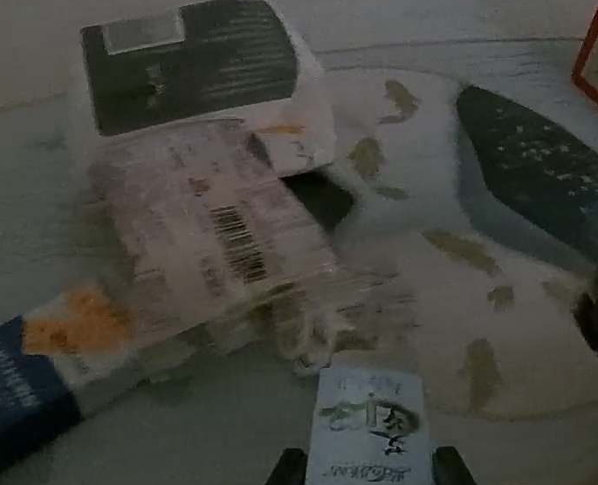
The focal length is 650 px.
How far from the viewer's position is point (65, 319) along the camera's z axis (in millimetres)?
211

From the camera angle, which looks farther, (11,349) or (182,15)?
(182,15)

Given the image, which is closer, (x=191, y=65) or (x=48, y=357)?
(x=48, y=357)

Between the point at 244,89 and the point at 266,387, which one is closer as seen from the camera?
the point at 266,387

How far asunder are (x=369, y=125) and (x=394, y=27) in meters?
0.139

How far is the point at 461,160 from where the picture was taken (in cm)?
33.9

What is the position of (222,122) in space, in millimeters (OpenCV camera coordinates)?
(-29, -45, 241)

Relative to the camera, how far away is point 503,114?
1.258 feet

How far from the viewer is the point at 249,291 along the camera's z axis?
21.3 cm

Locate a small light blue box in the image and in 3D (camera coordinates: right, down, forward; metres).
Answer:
(366, 479), at (0.013, 0.049, 0.128)

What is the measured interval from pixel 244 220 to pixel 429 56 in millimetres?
259

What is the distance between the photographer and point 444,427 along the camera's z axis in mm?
218

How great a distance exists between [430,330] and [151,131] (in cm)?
13.9

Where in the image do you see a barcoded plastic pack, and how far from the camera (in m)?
(217, 231), 0.213 m

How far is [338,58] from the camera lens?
401mm

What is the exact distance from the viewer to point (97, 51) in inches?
9.91

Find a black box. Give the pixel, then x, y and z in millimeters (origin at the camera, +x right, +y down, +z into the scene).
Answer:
(193, 64), at (-45, -75, 267)

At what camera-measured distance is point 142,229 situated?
20.9cm

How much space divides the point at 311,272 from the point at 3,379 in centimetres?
10.9

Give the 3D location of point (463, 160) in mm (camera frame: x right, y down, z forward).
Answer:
(87, -45, 340)
